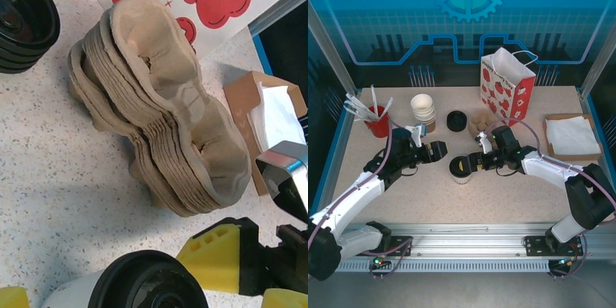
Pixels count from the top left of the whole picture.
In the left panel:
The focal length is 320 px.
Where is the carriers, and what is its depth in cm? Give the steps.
Location: (156, 114)
Endpoints: (100, 19), (221, 208)
Apparent size = sqrt((221 - 100)^2 + (208 - 19)^2) = 224 px
True size ≈ 19.7 cm
Distance = focal length * true size / apparent size = 320 * 19.7 / 224 = 28.1 cm
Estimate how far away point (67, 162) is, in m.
0.316
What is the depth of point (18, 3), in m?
0.287
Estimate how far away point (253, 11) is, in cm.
33.9
